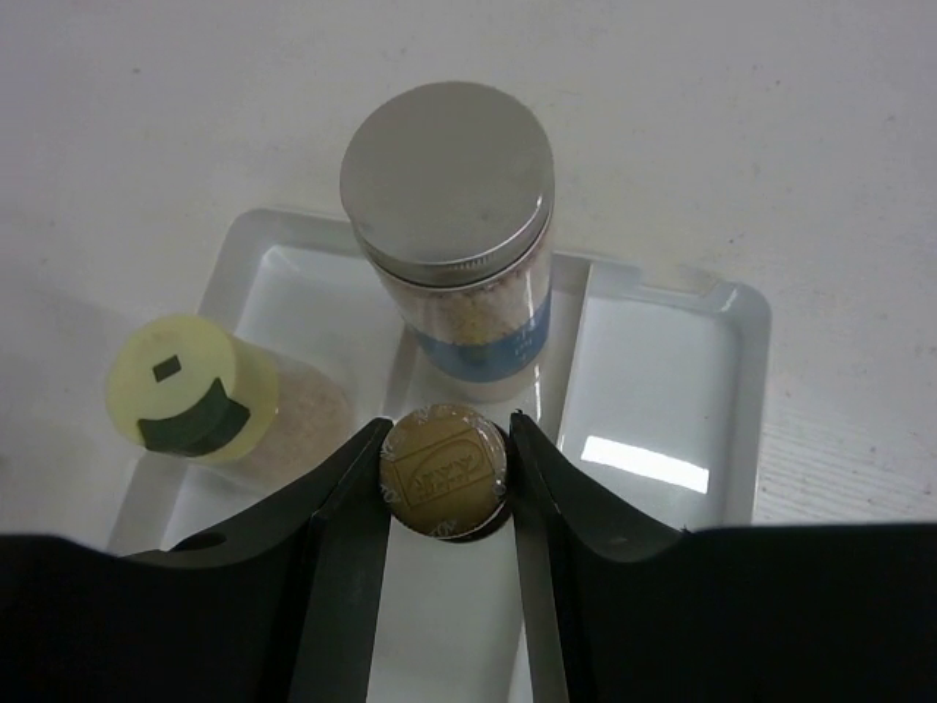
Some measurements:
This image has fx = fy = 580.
Does the slim amber bottle measure wider than 6.3 centimeters across?
Answer:
no
Find the distance between the slim amber bottle and the camera. Measure in cm.
Answer:
11.6 centimeters
how far is the tray at (x=644, y=462) from the slim amber bottle at (x=442, y=469) in real life
Measure in cm.
Answer:
17.9 centimeters
Which sits further from the lens, the tray or the jar?
Answer:
the tray
